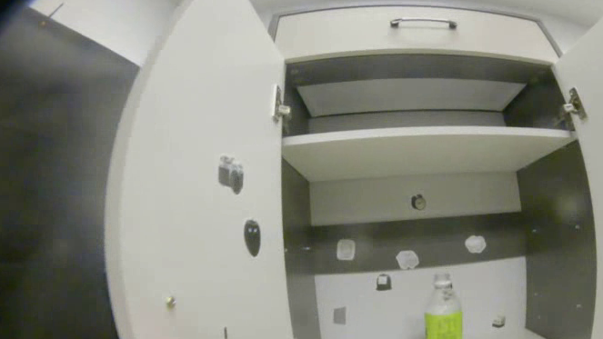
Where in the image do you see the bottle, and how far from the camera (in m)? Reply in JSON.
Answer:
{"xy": [443, 326], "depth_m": 0.324}

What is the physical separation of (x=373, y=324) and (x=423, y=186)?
14.05 inches

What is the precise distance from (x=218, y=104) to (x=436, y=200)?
1.648ft

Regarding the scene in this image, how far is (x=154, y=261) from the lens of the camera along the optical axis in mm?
141

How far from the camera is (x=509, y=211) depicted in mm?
517

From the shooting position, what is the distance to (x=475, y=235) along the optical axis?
52.1cm

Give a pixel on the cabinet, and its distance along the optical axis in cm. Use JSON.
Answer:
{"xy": [418, 154], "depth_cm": 46.8}

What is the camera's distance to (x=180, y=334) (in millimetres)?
139

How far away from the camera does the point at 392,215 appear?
0.579m

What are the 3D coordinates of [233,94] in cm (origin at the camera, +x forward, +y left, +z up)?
(27.0, 6.8, 8.4)

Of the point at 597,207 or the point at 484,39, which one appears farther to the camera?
the point at 484,39

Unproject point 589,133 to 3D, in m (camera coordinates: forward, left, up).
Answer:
(0.267, -0.404, 0.091)

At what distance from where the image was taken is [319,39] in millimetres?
441

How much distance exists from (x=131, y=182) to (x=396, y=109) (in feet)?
1.944

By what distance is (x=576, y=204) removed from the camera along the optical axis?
1.010 feet

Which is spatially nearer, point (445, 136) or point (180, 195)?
point (180, 195)

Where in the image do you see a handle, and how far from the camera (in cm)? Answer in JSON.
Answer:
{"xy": [423, 21], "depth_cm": 40.9}

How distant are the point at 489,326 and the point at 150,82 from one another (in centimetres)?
72.4

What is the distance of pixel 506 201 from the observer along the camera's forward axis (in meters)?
0.526

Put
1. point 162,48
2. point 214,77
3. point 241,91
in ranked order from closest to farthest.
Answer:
point 162,48 < point 214,77 < point 241,91
